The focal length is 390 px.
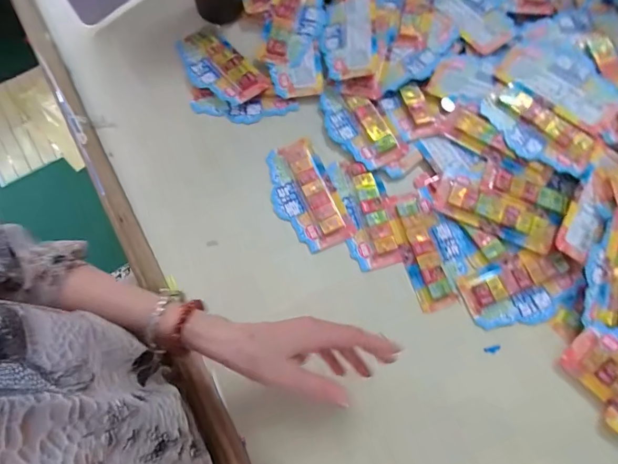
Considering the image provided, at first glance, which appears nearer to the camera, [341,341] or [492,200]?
[341,341]

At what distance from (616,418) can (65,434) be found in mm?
501

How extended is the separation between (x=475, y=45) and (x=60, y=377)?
574 millimetres

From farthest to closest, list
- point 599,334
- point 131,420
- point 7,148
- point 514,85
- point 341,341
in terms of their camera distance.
point 7,148, point 514,85, point 599,334, point 341,341, point 131,420

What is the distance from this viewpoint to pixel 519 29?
0.503 meters

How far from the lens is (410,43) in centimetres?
51.5

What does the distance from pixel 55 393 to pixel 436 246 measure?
1.294 feet

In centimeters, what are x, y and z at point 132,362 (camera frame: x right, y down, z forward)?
(-14.2, 10.4, 30.9)

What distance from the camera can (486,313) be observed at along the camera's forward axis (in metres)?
0.442

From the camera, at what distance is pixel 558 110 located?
1.547ft

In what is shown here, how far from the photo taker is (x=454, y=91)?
1.684 feet

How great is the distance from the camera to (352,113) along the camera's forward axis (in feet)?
1.640

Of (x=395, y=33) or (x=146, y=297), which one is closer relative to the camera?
(x=146, y=297)

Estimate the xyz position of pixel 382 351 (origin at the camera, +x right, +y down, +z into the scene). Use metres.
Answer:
(0.064, 0.104, 0.337)

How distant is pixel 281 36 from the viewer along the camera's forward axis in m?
0.515

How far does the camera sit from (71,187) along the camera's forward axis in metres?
1.137

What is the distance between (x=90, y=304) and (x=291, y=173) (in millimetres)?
266

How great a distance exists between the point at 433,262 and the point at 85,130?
1.510ft

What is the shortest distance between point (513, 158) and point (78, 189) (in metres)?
1.139

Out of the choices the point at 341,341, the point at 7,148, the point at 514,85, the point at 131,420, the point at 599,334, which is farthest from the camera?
the point at 7,148

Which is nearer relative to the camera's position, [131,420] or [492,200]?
[131,420]

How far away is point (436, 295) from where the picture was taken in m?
0.442

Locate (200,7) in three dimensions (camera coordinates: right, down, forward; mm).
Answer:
(-153, -318, 545)
